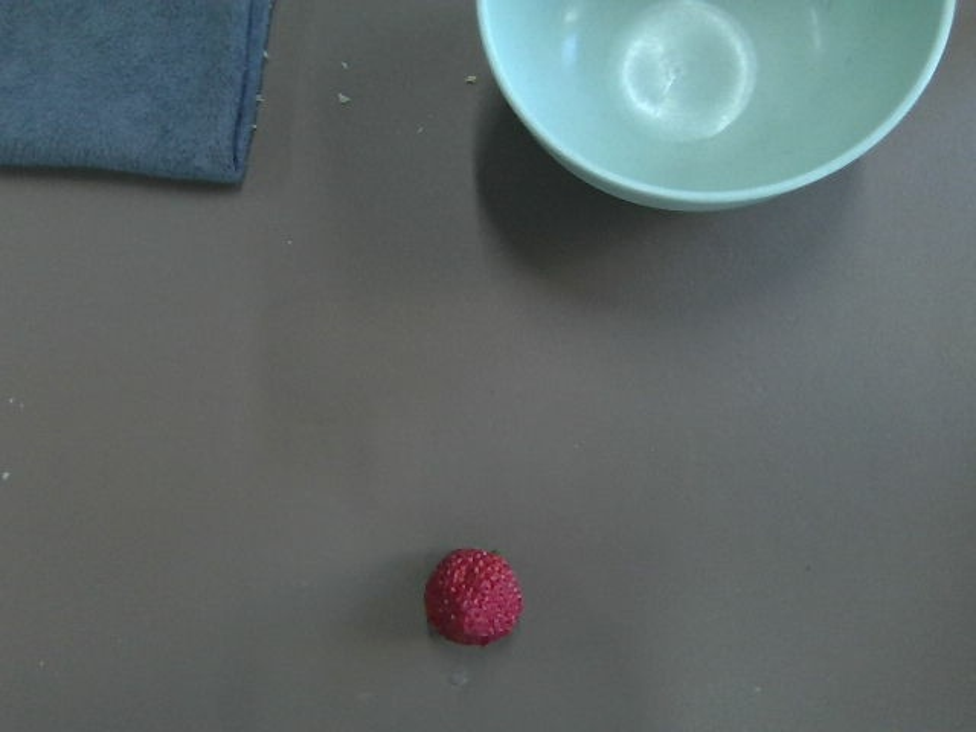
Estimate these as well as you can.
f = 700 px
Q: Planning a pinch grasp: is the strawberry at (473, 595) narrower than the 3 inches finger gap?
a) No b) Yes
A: b) Yes
